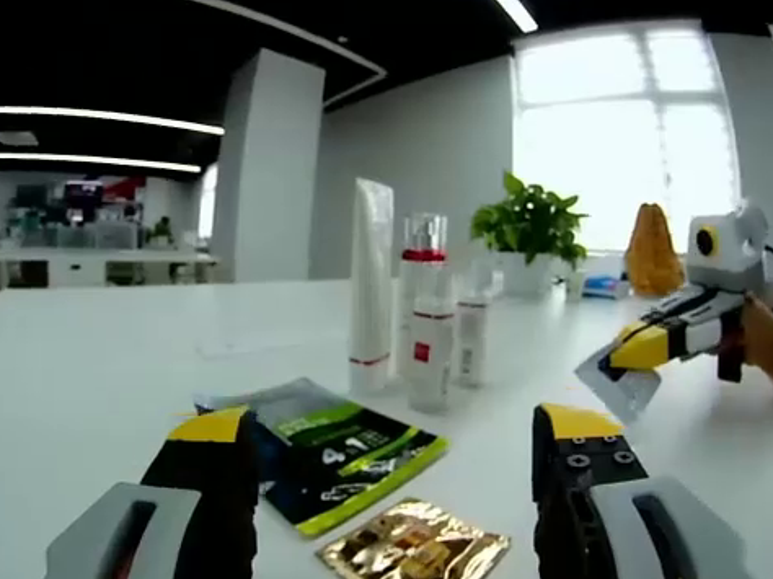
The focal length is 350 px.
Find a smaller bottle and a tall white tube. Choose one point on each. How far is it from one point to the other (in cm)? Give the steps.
Smaller bottle: pixel (432, 305), depth ≈ 26.0 cm
Tall white tube: pixel (372, 209), depth ≈ 28.1 cm
Gap across the image ≈ 8.9 cm
Depth gap = 28.1 - 26.0 = 2.1 cm
Straight-line distance = √(gap across the image² + depth gap²) = √(8.9² + 2.1²) = 9.1 cm
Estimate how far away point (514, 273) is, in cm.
92.6
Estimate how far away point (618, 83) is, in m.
1.854
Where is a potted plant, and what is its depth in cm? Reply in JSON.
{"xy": [535, 224], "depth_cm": 92.4}
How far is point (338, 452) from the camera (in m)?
0.189
